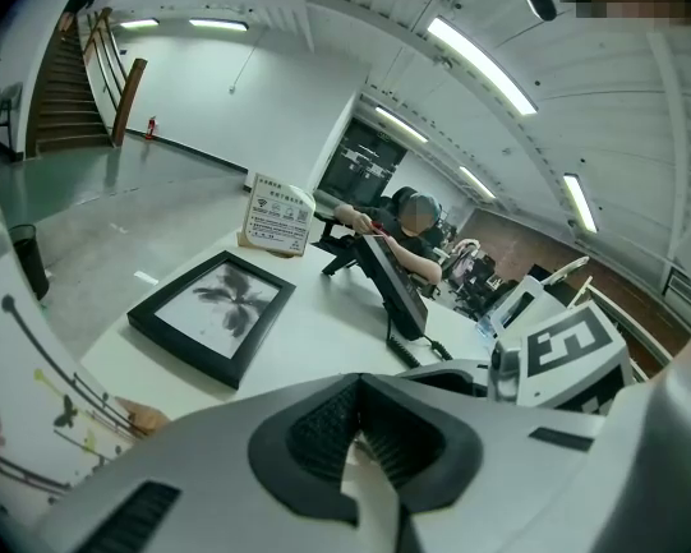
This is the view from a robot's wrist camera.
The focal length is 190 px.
the spot at 219,280/the spot at 401,235 closer to camera:
spot at 219,280
the spot at 225,201 depth from viewpoint (inches):
94
lens-to-spot at 258,388 distance (inches):
5
nearer of the spot at 266,147 and the spot at 226,391:
spot at 226,391
lens-to-spot at 489,157 distance (inches):
113
